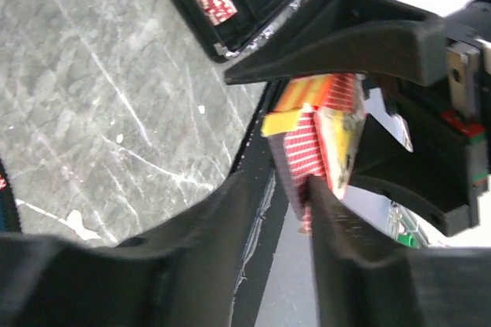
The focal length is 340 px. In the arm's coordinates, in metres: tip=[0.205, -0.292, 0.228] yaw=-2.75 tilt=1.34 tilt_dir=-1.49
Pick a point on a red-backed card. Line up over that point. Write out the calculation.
Red-backed card: pixel (299, 151)
Where the gripper would land: (74, 206)
Error right in the image ≈ -0.011 m (as if seen from straight overhead; perspective puts the point's pixel right of the landing spot)
Error up in the image ≈ 0.008 m
Image right, in the arm's axes = (cos(yaw), sin(yaw)) = (cos(-2.75), sin(-2.75)) = (-0.924, -0.382)
Image up, in the arm's axes = (-sin(yaw), cos(yaw)) = (0.382, -0.924)
Move = error right × image right + error up × image up = -0.011 × (-0.924, -0.382) + 0.008 × (0.382, -0.924) = (0.013, -0.003) m
Target = tip + move = (0.205, -0.292) + (0.013, -0.003) = (0.218, -0.295) m
Length of the move = √(0.013² + (-0.003)²) = 0.013 m
Lined up to begin with (within 0.02 m)? 0.013 < 0.02, so yes
